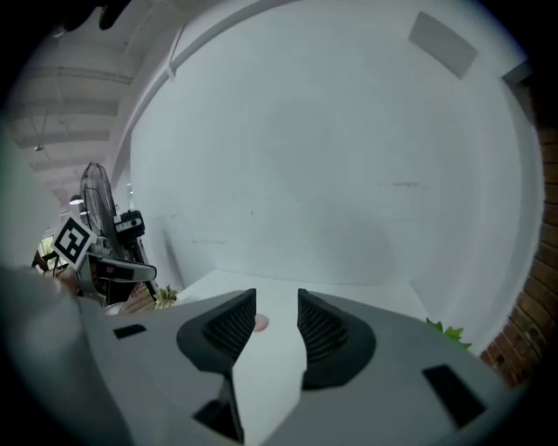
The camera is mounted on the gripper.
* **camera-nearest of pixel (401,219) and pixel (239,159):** Pixel (401,219).
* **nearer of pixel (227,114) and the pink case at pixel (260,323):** The pink case at pixel (260,323).
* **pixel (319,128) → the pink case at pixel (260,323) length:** 21 in.
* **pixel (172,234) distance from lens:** 27 in.
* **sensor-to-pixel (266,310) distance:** 13 in.
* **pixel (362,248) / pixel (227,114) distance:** 25 in.
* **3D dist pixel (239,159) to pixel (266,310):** 19 in.
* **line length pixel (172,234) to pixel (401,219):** 42 in.
